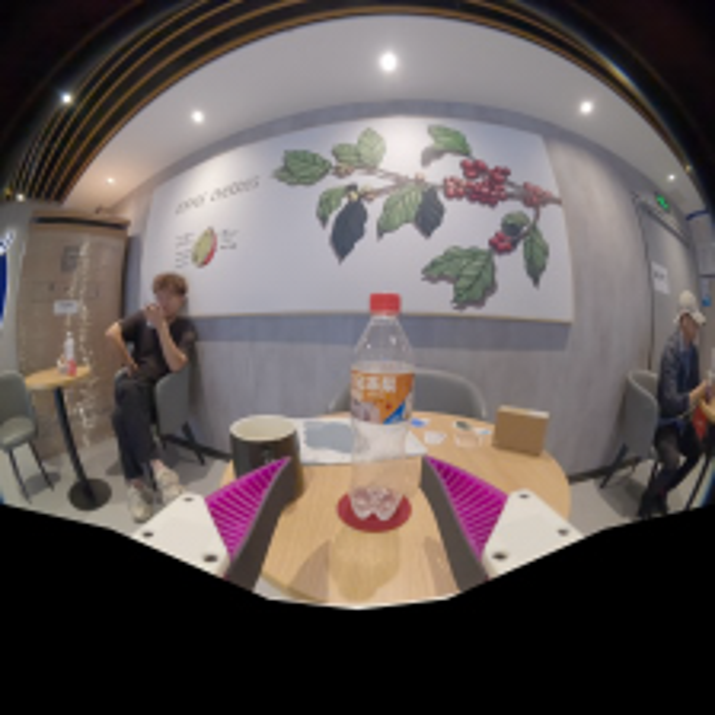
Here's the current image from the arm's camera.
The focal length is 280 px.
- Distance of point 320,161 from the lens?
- That's 1.329 meters.
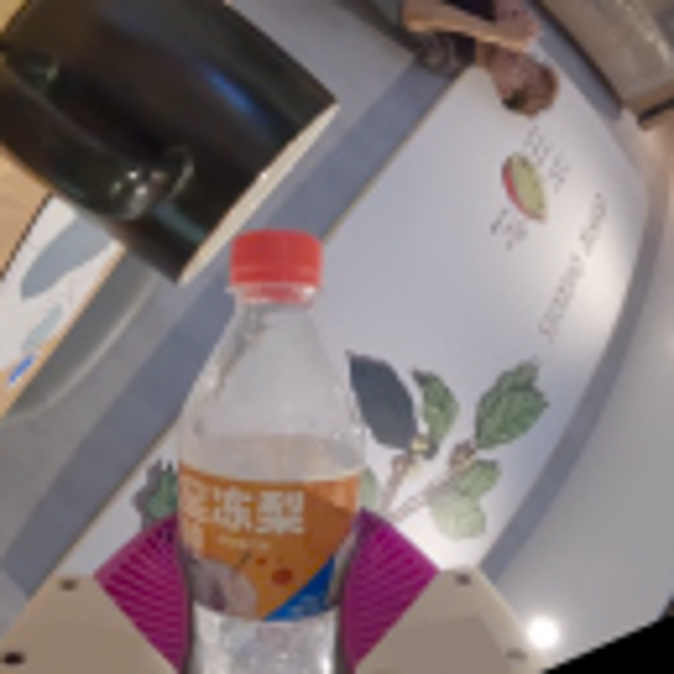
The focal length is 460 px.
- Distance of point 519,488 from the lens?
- That's 1.593 meters.
